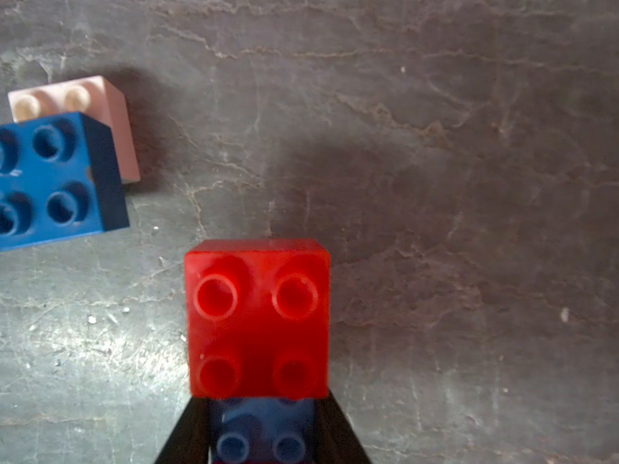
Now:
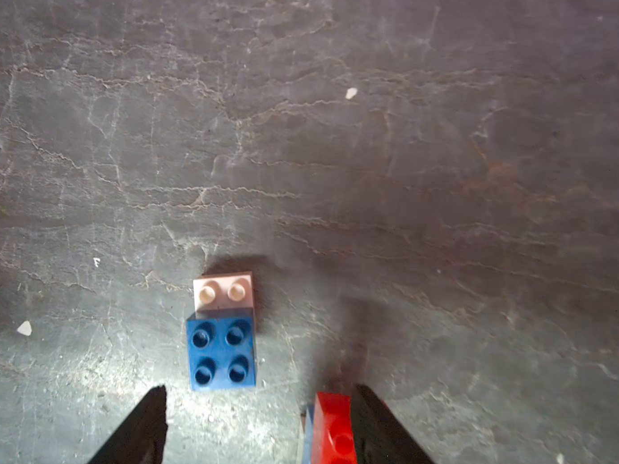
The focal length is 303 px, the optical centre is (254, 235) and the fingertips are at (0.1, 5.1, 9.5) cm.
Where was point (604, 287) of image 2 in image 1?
out of view
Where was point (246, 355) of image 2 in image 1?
[83, 181]
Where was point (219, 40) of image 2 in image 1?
out of view
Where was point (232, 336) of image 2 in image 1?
[44, 145]
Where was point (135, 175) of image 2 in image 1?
out of view
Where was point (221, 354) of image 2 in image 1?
[36, 183]
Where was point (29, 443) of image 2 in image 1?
out of view
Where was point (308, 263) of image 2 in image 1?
[209, 75]
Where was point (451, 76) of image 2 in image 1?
out of view
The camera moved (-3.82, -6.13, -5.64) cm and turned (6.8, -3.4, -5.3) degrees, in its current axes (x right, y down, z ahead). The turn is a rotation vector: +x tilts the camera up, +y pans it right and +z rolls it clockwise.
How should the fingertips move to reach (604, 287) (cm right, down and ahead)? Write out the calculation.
Same point in image 1: out of view, so can't triangulate
Depth ≈ 17.6 cm
Right of the camera ≈ 20.5 cm
Down from the camera ≈ 2.8 cm
From the fingertips = (right, down, depth) − fingertips = (20.5, 2.8, 17.6) − (0.1, 5.1, 9.5) = (20.4, -2.3, 8.1) cm
Would closing now pinch that exact spot? no
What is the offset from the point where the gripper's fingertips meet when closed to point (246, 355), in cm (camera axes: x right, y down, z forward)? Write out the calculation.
Same point in image 1: (83, 181)
Lens distortion: small
Corrected for the turn = (83, 181) rotated by (-6.8, 3.4, 5.3) degrees = (112, 205)
Parallax in y = 205 − 355 = -150 px
Pixels from centre = 205 − 235 = -30 px
Depth = (focal length × move down − pixels from centre × move ahead) ÷ parallax = (303 × (-6.13) − (-30) × (-5.64)) ÷ (-150) = (-1857.39 − 169.2) ÷ (-150) = -2026.59 ÷ (-150) = 13.5 cm
Right of the camera ≈ -0.3 cm
Down from the camera ≈ 5.0 cm
From the fingertips = (right, down, depth) − fingertips = (-0.3, 5.0, 13.5) − (0.1, 5.1, 9.5) = (-0.4, -0.1, 4.0) cm
Would closing now pinch that exact spot? no
